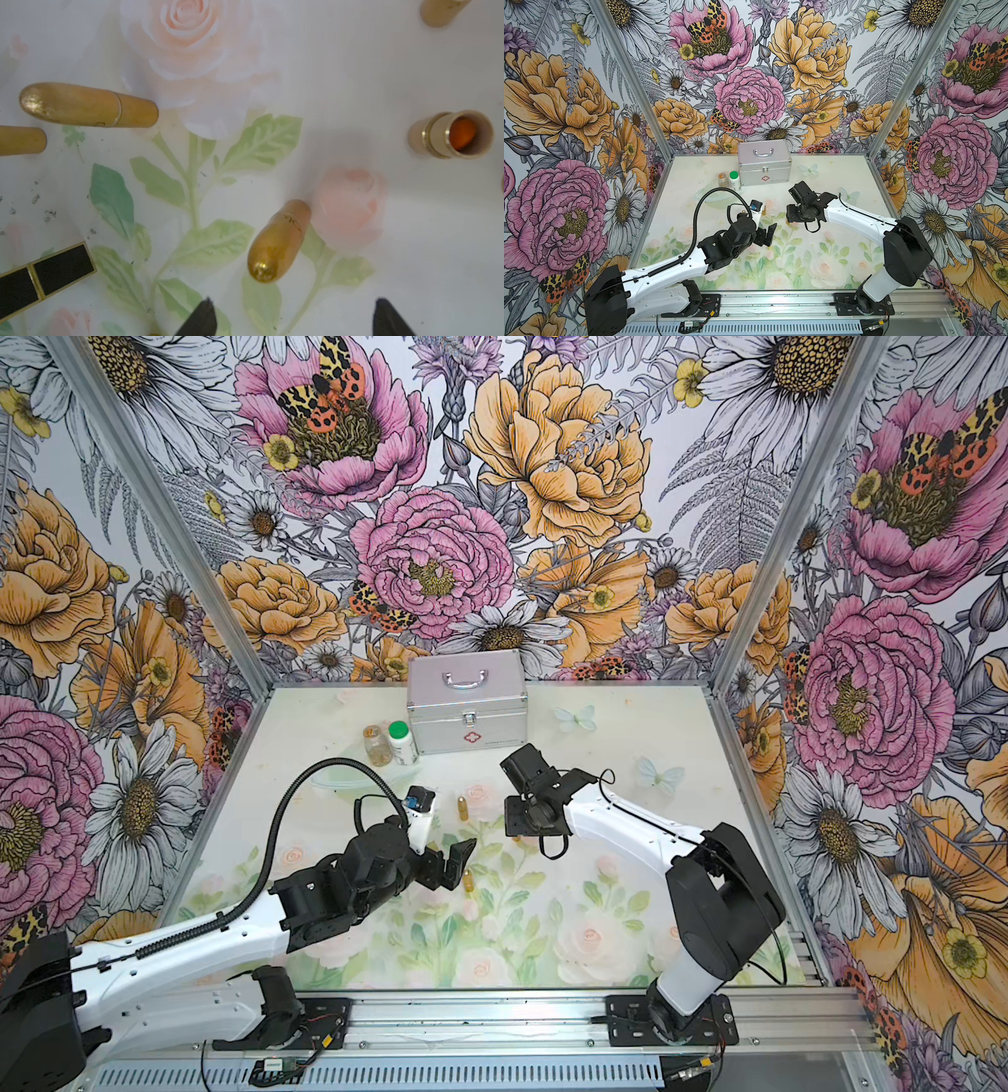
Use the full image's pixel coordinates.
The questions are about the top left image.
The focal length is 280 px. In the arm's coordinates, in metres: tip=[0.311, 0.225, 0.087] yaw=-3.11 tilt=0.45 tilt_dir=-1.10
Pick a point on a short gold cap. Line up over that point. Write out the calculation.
Short gold cap: pixel (278, 239)
Going straight down, the gripper lands at: (321, 229)
Gap right in the picture ≈ -0.012 m
Gap up in the picture ≈ 0.015 m (as if seen from straight overhead; perspective puts the point's pixel below the landing spot)
Picture right, in the arm's axes = (cos(yaw), sin(yaw)) = (cos(-3.11), sin(-3.11)) = (-1.000, -0.032)
Picture up, in the arm's axes = (-sin(yaw), cos(yaw)) = (0.032, -1.000)
Move = gap right * picture right + gap up * picture up = -0.012 * (-1.000, -0.032) + 0.015 * (0.032, -1.000) = (0.012, -0.015) m
New position = tip + move = (0.311, 0.225) + (0.012, -0.015) = (0.323, 0.210) m
Distance to move = sqrt(0.012^2 + (-0.015)^2) = 0.019 m
Already lined up (within 0.02 m)? 0.019 < 0.02, so yes
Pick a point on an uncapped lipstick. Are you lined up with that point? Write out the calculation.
Uncapped lipstick: pixel (452, 136)
Going straight down, the gripper lands at: (321, 229)
Gap right in the picture ≈ 0.054 m
Gap up in the picture ≈ 0.055 m
Picture right, in the arm's axes = (cos(yaw), sin(yaw)) = (cos(-3.11), sin(-3.11)) = (-1.000, -0.032)
Picture up, in the arm's axes = (-sin(yaw), cos(yaw)) = (0.032, -1.000)
Move = gap right * picture right + gap up * picture up = 0.054 * (-1.000, -0.032) + 0.055 * (0.032, -1.000) = (-0.052, -0.057) m
New position = tip + move = (0.311, 0.225) + (-0.052, -0.057) = (0.259, 0.168) m
Distance to move = sqrt((-0.052)^2 + (-0.057)^2) = 0.077 m
Lined up (within 0.02 m)? 0.077 >= 0.02, so no
